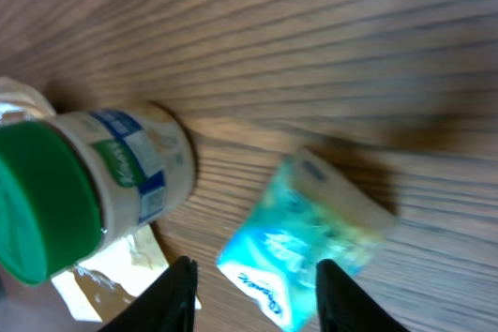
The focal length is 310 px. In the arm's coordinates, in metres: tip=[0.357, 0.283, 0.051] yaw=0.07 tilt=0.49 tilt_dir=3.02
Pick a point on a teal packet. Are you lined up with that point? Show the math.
Teal packet: pixel (315, 222)
Spot straight below the gripper: (294, 235)
Offset right in the image ~ 0.007 m
Offset up in the image ~ 0.005 m
Image right, in the arm's axes = (cos(yaw), sin(yaw)) = (cos(0.07), sin(0.07)) = (0.998, 0.070)
Image up, in the arm's axes = (-sin(yaw), cos(yaw)) = (-0.070, 0.998)
Move = offset right * image right + offset up * image up = 0.007 * (0.998, 0.070) + 0.005 * (-0.070, 0.998) = (0.007, 0.005) m
Goal = tip + move = (0.357, 0.283) + (0.007, 0.005) = (0.364, 0.288) m
Length of the move = sqrt(0.007**2 + 0.005**2) = 0.009 m
Lined up (within 0.02 m)? 0.009 < 0.02, so yes
